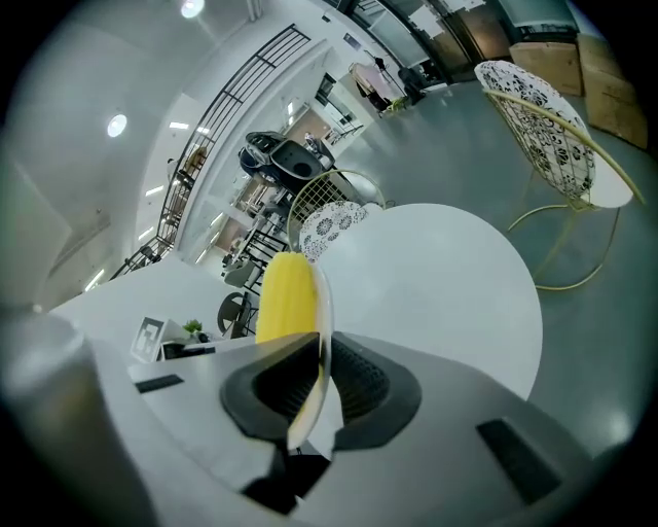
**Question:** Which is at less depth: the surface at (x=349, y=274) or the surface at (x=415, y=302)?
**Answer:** The surface at (x=415, y=302) is nearer.

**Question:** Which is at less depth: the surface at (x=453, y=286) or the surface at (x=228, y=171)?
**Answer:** The surface at (x=453, y=286) is nearer.

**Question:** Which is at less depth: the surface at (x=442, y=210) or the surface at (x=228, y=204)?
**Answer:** The surface at (x=442, y=210) is nearer.

